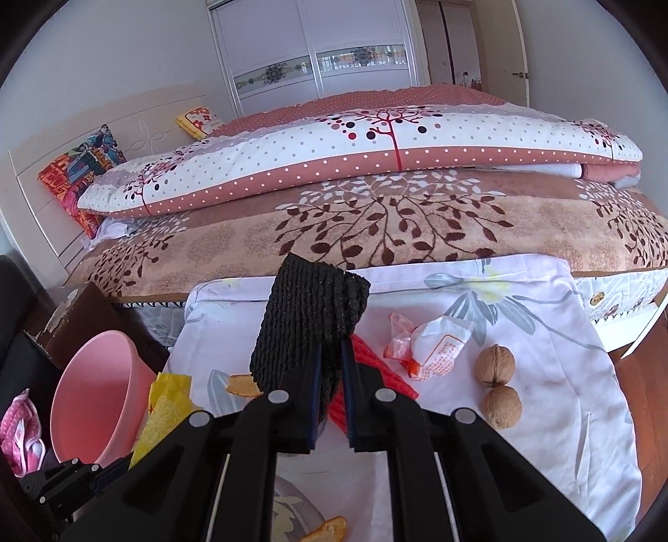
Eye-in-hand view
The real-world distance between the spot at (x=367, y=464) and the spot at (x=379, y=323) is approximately 13.1cm.
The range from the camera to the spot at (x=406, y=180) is 43.0cm.
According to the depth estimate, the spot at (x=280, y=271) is 16.6cm from the camera.
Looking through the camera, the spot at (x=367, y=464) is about 15.4cm away.
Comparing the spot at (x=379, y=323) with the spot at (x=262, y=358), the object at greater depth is the spot at (x=379, y=323).
